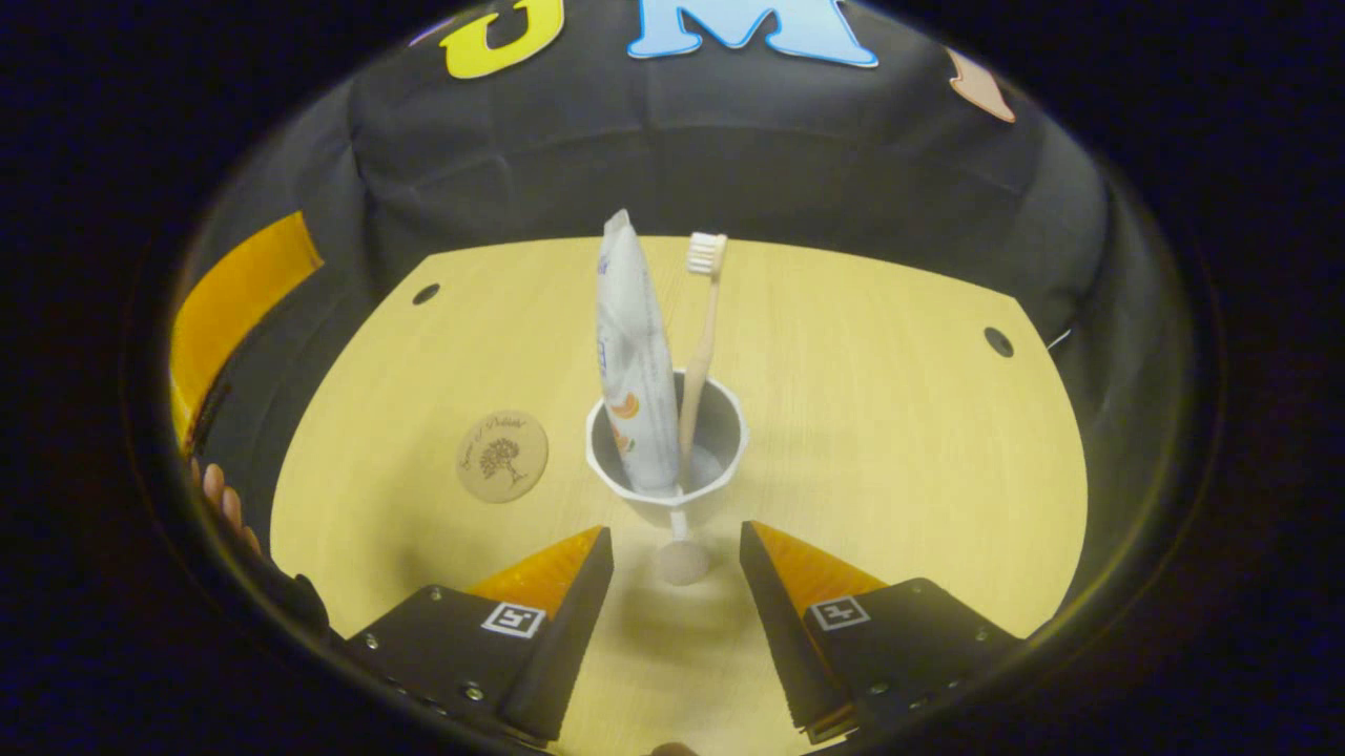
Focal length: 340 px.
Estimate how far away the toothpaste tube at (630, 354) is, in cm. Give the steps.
Physical size ~ 2.9 cm
Edges: (599, 359), (668, 349)
Size in the image = sqrt((668 - 599)**2 + (359 - 349)**2) = 70 px
Distance from the camera = focal length * physical size / size in the image = 340 * 2.9 / 70 = 14.1 cm
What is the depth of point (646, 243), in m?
0.471
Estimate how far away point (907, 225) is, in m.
0.383
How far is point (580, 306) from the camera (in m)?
0.379
